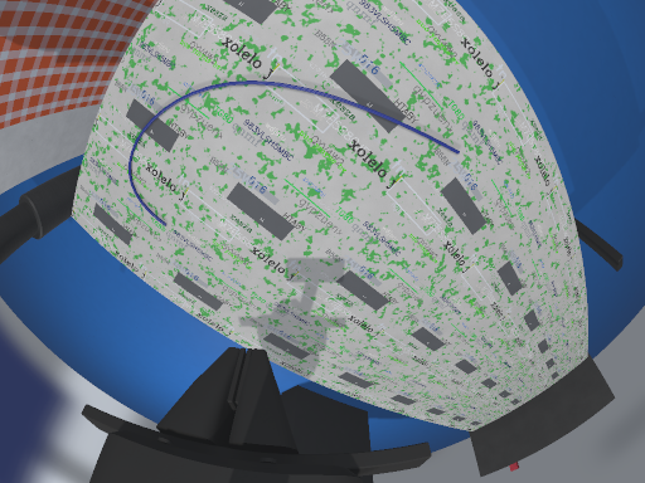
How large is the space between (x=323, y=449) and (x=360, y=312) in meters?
1.68

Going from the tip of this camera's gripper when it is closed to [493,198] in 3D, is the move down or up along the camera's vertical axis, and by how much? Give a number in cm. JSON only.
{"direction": "up", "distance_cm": 10.1}

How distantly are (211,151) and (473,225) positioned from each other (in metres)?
0.30

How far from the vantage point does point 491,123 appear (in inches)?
8.24

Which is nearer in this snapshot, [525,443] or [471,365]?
[471,365]

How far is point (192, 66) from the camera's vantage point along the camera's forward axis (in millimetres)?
188

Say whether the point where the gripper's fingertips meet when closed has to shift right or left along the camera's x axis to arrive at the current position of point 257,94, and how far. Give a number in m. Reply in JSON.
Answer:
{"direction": "left", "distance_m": 0.026}

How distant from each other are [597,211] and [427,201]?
5.648 ft

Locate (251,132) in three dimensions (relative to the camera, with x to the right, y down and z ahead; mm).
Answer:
(-67, -102, 225)

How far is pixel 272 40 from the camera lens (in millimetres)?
180

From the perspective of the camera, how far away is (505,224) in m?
0.27

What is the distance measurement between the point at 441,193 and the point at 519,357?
475 millimetres

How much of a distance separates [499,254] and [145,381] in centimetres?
294.9

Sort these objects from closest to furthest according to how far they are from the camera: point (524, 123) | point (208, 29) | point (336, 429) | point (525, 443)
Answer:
1. point (208, 29)
2. point (524, 123)
3. point (525, 443)
4. point (336, 429)

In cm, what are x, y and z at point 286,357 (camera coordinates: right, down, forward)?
(-5.8, 19.0, 39.3)

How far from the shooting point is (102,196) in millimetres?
254

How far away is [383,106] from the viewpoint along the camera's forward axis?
210mm

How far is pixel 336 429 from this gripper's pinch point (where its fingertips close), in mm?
2003

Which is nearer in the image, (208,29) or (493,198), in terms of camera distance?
(208,29)

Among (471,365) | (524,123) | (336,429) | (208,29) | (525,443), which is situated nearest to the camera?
(208,29)

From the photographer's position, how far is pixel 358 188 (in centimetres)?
25.1

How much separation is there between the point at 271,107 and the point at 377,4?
0.461 feet

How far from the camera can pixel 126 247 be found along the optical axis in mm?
292

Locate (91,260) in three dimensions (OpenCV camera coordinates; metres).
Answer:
(-1.451, 0.123, 1.180)

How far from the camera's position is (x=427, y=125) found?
8.53 inches

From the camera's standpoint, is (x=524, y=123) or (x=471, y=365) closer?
(x=524, y=123)

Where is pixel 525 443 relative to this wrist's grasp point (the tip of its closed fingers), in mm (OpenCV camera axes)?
(719, 630, 386)
